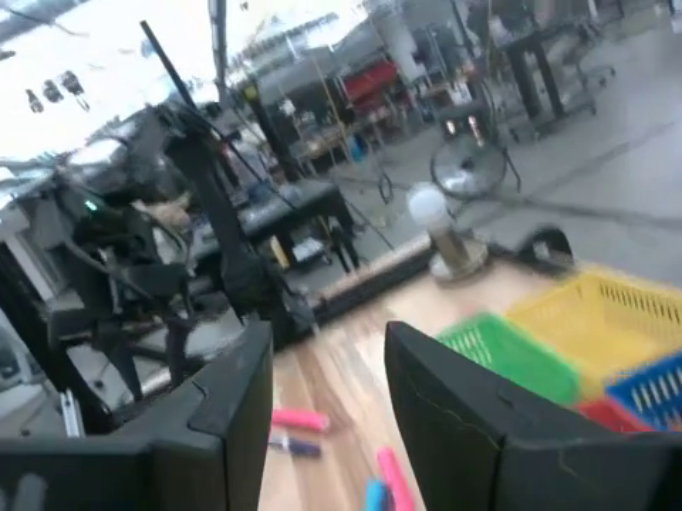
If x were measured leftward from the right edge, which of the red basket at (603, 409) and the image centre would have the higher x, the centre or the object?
the centre
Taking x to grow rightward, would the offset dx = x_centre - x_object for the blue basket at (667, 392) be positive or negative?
negative
